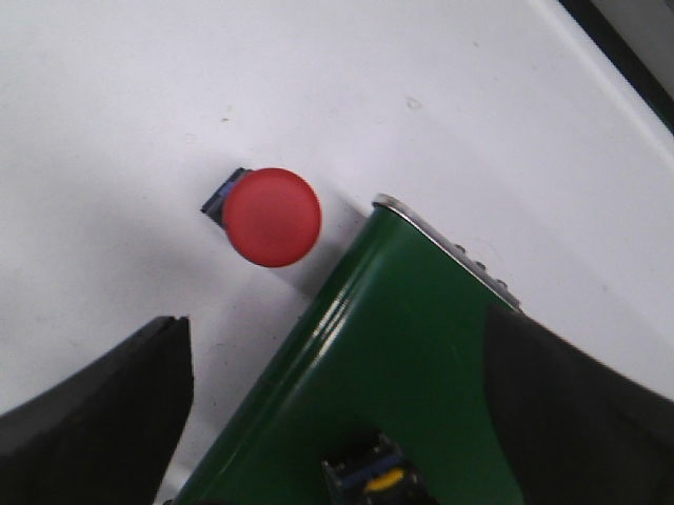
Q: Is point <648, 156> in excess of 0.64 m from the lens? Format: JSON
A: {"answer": false}
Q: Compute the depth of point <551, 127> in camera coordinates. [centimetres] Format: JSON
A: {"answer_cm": 33.1}
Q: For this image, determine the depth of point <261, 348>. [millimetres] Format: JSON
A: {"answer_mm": 272}
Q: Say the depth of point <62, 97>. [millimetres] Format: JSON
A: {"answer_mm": 238}
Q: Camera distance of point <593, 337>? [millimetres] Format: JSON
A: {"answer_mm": 349}
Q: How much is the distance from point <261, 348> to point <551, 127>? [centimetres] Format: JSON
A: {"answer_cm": 22.4}
